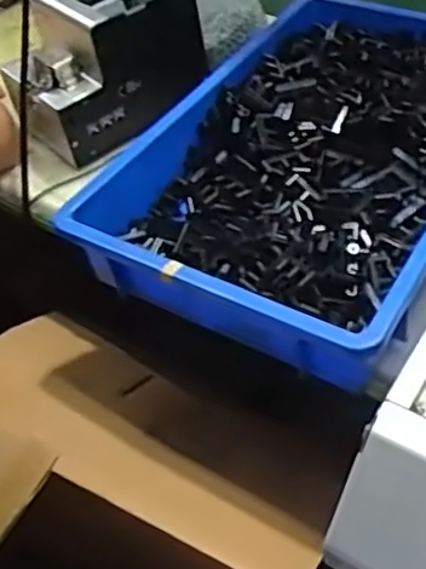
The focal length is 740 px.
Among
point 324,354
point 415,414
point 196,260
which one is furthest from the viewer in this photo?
point 196,260

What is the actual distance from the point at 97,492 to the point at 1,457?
0.253 feet

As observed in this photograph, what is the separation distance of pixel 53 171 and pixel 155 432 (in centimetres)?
31.3

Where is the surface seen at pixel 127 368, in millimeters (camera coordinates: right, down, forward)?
(-80, 78, 736)

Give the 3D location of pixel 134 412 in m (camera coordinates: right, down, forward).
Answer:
(-0.069, 0.113, 0.703)

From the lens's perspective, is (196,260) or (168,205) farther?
(168,205)

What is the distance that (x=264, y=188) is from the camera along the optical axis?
2.222ft

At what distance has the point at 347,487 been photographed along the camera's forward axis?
37.2cm

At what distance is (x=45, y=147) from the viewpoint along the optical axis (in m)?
0.825

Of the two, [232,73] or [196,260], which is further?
[232,73]

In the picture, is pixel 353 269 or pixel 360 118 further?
pixel 360 118

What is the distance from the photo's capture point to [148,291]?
0.637 metres

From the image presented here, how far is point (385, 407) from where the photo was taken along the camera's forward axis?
0.374 metres

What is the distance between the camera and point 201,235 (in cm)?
66.7

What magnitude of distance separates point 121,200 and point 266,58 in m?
0.235

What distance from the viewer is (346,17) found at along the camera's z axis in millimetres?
801

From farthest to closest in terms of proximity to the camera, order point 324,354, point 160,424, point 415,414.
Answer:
point 160,424
point 324,354
point 415,414

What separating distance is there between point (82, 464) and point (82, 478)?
12 mm

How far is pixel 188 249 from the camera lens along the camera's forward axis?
0.640 meters

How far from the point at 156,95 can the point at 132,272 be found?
10.27 inches

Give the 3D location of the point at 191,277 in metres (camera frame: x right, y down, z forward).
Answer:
(-0.015, -0.006, 0.556)

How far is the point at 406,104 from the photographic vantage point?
69.4 centimetres

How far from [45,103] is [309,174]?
0.297 m
